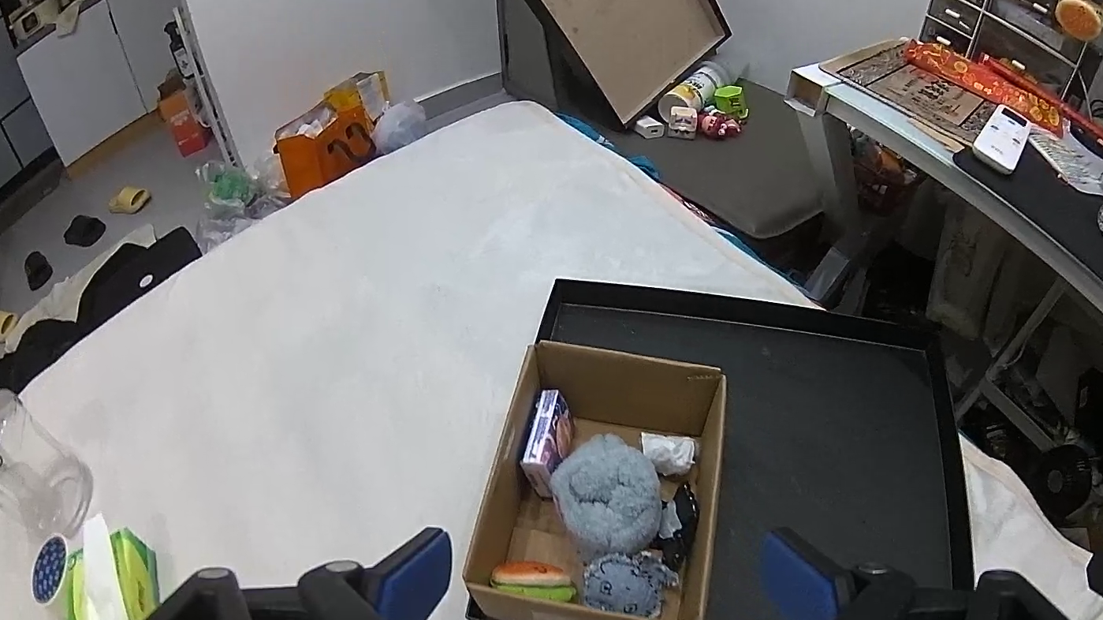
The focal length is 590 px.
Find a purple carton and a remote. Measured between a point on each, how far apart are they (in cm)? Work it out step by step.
Purple carton: pixel (548, 439), depth ≈ 43.8 cm
Remote: pixel (1004, 140), depth ≈ 41.9 cm
Difference across the image ≈ 49.4 cm
Depth difference = 43.8 − 41.9 = 1.9 cm
Straight-line distance = √(difference across the image² + depth difference²) = √(49.4² + 1.9²) = 49.4 cm
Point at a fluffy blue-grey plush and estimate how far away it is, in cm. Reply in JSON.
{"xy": [609, 498], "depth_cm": 41.0}
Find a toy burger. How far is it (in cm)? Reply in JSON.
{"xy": [534, 579], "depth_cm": 38.2}
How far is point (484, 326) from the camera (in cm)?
58.3
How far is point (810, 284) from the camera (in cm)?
91.7
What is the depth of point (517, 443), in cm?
43.1
